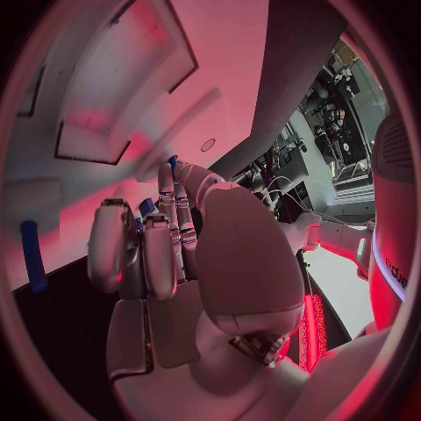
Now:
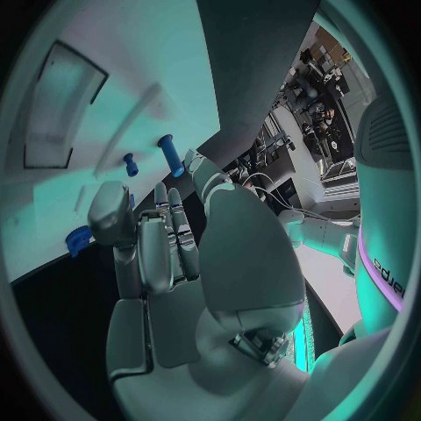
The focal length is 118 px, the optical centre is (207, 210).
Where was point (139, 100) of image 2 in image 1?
[198, 102]
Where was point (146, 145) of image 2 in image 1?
[192, 148]
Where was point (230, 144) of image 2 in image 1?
[252, 148]
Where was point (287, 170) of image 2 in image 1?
[300, 173]
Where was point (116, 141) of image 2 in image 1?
[166, 141]
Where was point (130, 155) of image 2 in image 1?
[175, 157]
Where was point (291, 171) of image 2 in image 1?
[304, 174]
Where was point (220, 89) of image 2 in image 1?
[260, 99]
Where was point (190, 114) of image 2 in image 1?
[233, 121]
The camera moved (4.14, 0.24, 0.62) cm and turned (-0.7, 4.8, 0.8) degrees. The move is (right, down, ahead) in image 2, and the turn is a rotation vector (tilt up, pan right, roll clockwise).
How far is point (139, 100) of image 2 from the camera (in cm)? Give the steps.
Same point in image 1: (198, 102)
Lens distortion: too large to triangulate
Depth by eye ≈ 7.1 cm
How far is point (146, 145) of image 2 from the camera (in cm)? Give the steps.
Same point in image 1: (192, 148)
Lens distortion: too large to triangulate
Depth by eye ≈ 11.8 cm
